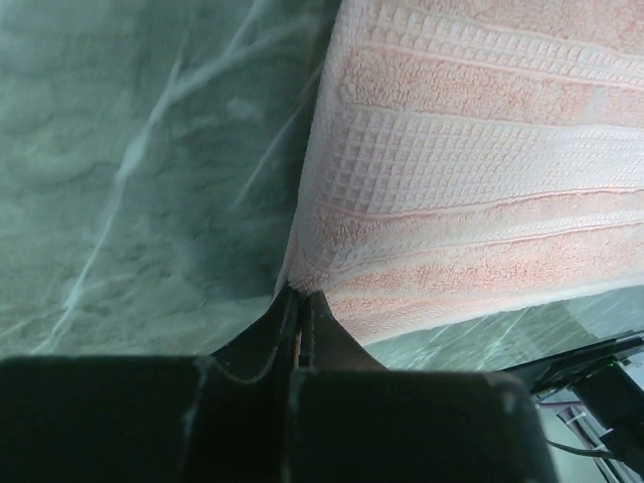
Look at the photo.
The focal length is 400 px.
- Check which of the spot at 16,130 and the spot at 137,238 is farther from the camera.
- The spot at 137,238
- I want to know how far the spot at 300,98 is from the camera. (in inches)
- 3.8 inches
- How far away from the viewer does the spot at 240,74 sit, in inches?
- 3.5 inches
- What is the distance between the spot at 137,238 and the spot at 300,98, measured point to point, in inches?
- 2.3 inches
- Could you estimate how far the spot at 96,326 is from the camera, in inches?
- 5.0 inches
